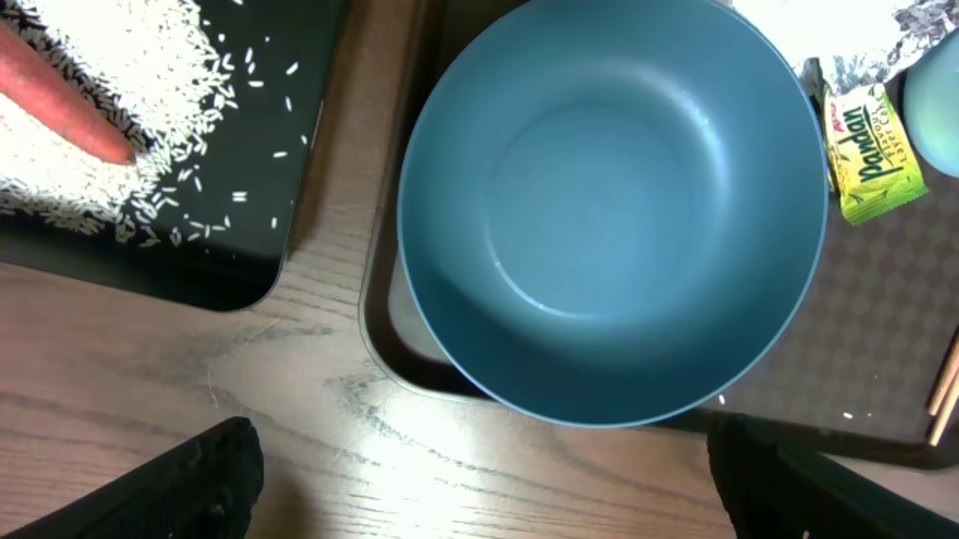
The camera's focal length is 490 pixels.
Toward which side of the frame must the carrot at (35, 87) be moved to get to the shallow black rectangular tray at (827, 375)? Say left or right.

right

Relative to the carrot at (35, 87), is the shallow black rectangular tray at (827, 375) farther from or closer to the camera?

farther

In the image, to move the shallow black rectangular tray at (827, 375) to the carrot at (35, 87), is the direction down or up?

up

